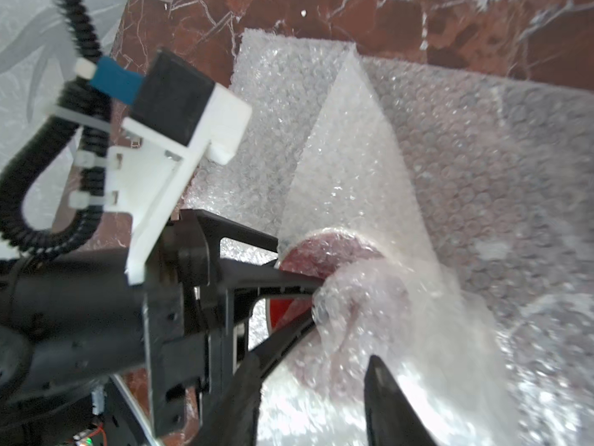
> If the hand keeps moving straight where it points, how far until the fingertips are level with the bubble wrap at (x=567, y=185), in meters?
0.097m.
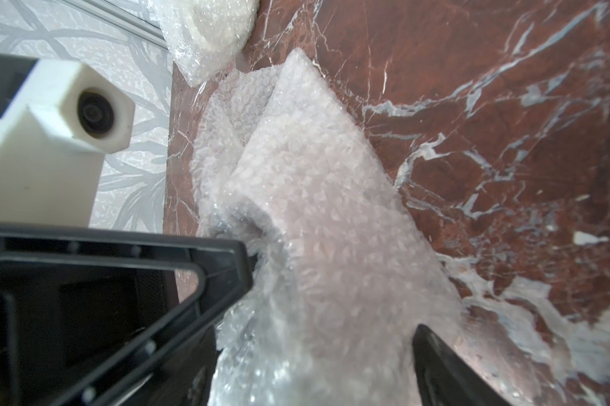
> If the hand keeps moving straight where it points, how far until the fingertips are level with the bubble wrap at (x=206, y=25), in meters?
0.250m.
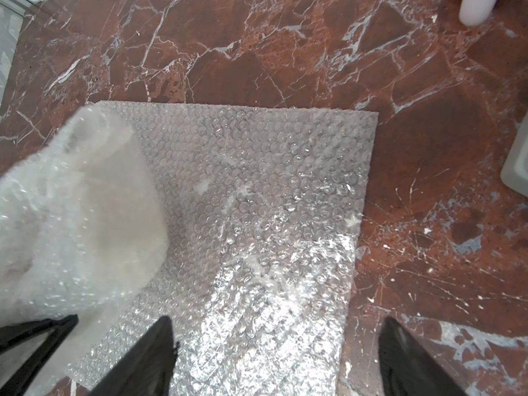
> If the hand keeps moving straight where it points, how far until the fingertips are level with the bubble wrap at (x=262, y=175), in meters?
0.172m.
